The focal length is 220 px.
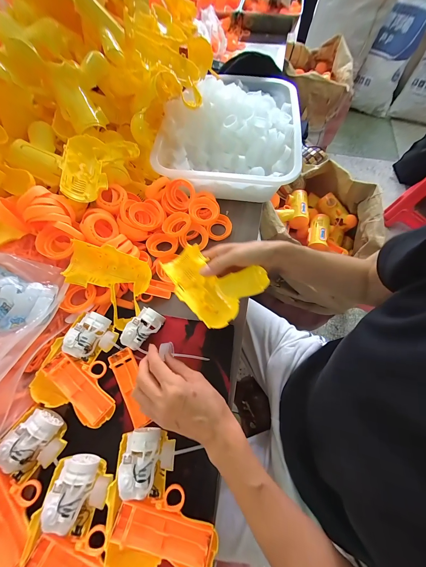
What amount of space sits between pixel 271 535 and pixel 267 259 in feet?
1.036

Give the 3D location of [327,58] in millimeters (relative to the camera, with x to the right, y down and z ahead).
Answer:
(583, -1145, 1116)

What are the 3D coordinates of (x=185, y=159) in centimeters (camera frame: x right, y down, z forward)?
(-5.5, -24.9, 43.8)

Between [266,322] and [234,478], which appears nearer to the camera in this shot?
[234,478]

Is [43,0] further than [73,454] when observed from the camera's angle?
Yes

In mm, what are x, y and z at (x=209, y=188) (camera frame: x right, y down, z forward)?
(-8, -197, 455)

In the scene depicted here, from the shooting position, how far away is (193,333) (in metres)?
0.376

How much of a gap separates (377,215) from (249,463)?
0.635m

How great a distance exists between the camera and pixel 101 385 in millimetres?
326

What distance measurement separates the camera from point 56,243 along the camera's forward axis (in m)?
0.376

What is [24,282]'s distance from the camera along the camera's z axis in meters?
0.333

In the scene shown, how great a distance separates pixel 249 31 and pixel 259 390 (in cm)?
130.7

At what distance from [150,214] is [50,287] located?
21.9 cm

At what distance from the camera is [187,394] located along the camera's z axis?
256mm

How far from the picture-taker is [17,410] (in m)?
0.298

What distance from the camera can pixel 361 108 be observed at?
1.681 m

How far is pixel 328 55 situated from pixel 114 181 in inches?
54.47

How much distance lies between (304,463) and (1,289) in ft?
1.687

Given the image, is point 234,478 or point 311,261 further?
point 311,261

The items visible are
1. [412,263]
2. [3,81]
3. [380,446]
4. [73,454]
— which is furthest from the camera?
[3,81]

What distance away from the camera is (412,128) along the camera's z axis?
1.666 metres

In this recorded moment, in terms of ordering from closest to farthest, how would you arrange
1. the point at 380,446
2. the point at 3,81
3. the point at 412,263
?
the point at 380,446 → the point at 412,263 → the point at 3,81

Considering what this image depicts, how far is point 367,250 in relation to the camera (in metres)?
0.562
